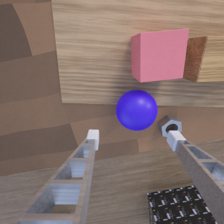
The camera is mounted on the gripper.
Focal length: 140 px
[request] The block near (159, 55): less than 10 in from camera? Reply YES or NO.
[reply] YES
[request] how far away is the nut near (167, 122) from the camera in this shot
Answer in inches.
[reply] 8.5 in
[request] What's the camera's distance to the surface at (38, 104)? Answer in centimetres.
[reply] 20.8 cm
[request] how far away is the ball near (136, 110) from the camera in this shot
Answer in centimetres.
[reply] 16.2 cm
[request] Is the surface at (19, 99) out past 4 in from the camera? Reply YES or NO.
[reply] YES
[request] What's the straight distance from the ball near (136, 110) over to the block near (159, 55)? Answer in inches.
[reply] 2.5 in
